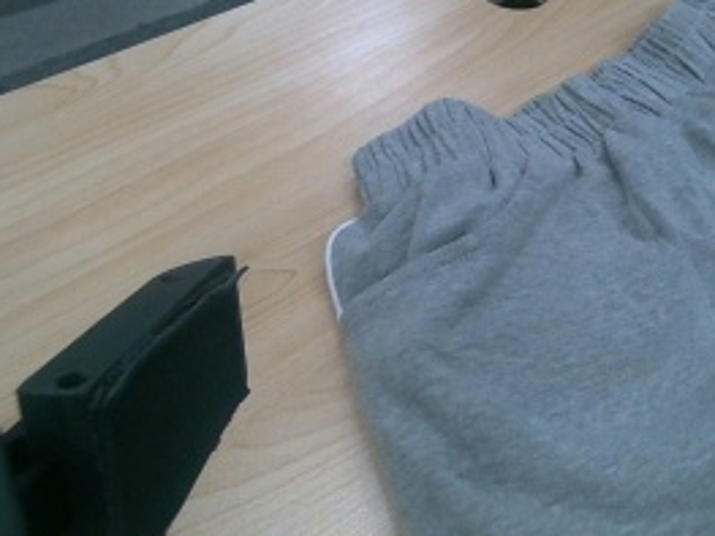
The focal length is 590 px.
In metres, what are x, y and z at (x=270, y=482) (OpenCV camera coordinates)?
(-0.029, 0.074, 0.210)

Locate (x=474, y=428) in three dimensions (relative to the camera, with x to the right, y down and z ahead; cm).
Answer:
(3.7, 5.1, 18.5)

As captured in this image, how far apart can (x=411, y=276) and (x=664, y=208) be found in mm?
117

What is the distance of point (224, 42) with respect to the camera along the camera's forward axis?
35.0cm

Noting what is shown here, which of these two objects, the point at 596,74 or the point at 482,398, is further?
the point at 596,74

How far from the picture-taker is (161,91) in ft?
1.074

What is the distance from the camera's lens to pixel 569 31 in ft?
1.135

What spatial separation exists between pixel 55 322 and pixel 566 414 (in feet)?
0.656

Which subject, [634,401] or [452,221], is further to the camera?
[452,221]

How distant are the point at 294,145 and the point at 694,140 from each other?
0.647ft

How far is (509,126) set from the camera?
0.275m

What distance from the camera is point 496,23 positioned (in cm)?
35.3

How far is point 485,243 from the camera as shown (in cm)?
22.2

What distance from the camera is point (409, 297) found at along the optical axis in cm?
21.1

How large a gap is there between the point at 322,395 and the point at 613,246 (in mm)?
132

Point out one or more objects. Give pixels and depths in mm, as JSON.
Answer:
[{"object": "shorts", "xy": [675, 259], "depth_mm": 228}]

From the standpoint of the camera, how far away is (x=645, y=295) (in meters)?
0.221

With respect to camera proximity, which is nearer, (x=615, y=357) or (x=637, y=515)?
(x=637, y=515)
